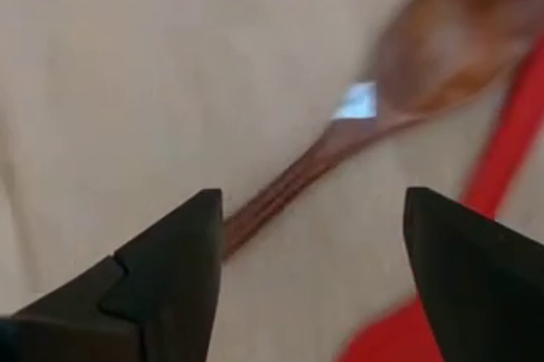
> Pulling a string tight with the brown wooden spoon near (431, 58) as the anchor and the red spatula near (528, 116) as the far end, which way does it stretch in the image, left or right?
right
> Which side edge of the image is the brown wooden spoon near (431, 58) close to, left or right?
right
